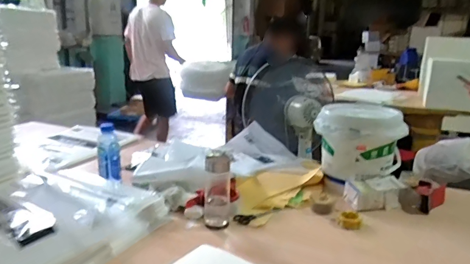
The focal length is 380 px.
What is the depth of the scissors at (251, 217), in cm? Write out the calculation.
Edge pixels: (233, 217), (281, 210)
Real size parallel to the image plane ≈ 13.5 cm
Size in the image = √((281 - 233)² + (217 - 210)²) = 49 px
Depth = focal length · real size / size in the image = 380 · 13.5 / 49 = 104.7 cm
